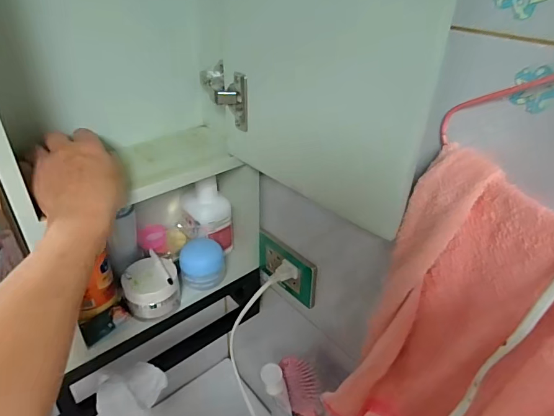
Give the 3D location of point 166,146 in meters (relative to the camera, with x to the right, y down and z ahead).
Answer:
(-0.138, -0.076, 0.489)

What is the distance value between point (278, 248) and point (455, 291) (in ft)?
0.938

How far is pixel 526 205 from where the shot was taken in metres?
0.229

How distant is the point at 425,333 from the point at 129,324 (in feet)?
1.152

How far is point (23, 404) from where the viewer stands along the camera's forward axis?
20.1 centimetres

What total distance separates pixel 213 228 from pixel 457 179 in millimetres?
354

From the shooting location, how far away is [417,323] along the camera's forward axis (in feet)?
1.126

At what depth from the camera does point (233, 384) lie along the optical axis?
0.828m

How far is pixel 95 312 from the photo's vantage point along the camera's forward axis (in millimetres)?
483

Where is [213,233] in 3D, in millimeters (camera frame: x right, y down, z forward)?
(-90, 35, 556)

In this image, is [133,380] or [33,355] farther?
[133,380]

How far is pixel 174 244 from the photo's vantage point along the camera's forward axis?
1.947 feet

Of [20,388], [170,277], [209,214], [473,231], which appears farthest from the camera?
[209,214]

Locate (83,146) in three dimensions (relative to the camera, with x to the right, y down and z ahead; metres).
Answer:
(-0.177, -0.056, 0.359)

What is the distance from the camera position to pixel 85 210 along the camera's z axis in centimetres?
31.3

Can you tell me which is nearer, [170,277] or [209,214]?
[170,277]

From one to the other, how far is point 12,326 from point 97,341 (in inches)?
10.72

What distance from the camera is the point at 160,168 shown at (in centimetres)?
44.9

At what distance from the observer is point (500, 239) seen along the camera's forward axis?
0.249 m

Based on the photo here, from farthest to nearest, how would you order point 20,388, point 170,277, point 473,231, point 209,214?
point 209,214 → point 170,277 → point 473,231 → point 20,388

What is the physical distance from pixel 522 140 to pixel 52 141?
0.408 metres

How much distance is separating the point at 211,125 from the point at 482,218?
38.3cm

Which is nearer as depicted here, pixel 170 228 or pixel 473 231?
pixel 473 231
